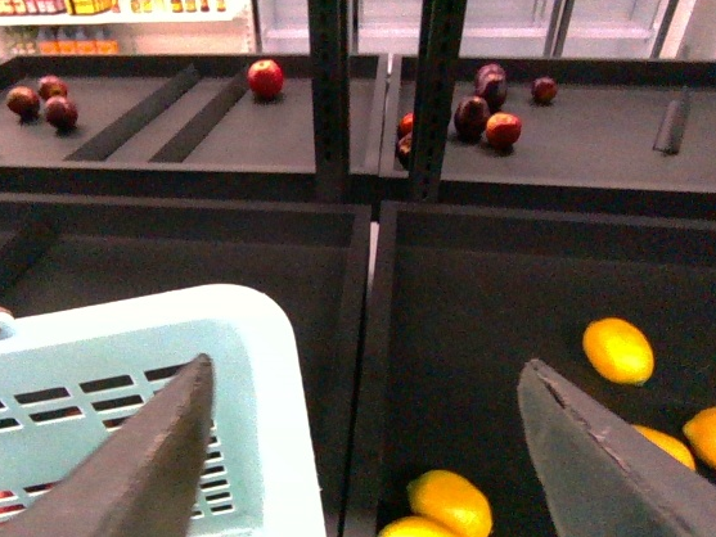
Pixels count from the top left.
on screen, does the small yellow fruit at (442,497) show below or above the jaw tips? Below
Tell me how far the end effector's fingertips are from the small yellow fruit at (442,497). Approximately 43.8 cm
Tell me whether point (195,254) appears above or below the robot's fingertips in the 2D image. Above
